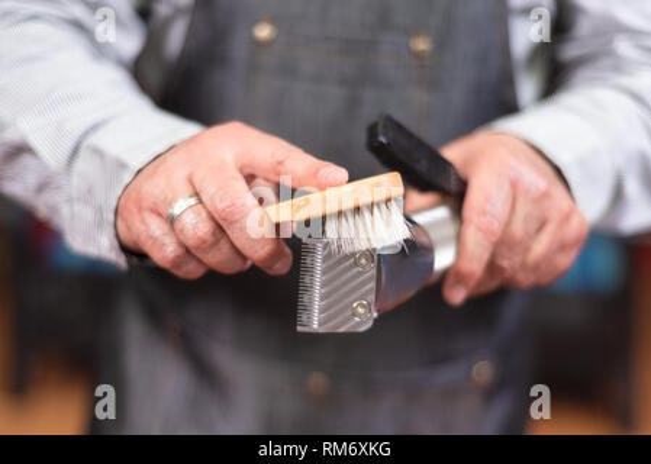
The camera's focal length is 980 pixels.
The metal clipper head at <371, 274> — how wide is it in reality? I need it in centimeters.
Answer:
4.6 cm.
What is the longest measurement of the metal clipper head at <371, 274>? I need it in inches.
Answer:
3.5 in.
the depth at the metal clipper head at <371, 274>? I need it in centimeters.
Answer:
48.6 cm.
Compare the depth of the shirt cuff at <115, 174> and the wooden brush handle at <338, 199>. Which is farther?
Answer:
The shirt cuff.
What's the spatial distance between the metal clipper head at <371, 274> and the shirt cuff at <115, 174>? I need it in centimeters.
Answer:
17.5 cm.
